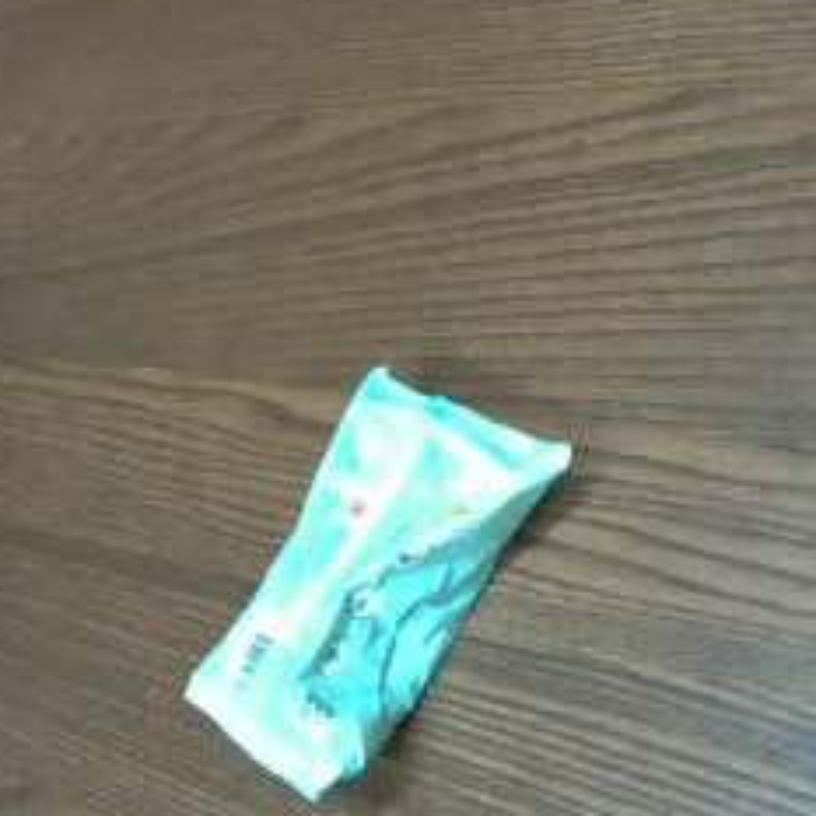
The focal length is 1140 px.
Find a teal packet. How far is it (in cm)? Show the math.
Location: (432, 481)
Opposite edges: (255, 755), (472, 412)
Apparent size = √((472 − 255)² + (755 − 412)²) = 406 px
True size ≈ 12.4 cm
Depth = focal length × true size ÷ apparent size = 1140 × 12.4 ÷ 406 = 34.8 cm
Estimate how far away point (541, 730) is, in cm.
32.5
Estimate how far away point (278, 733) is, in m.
0.339
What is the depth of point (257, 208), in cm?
46.5
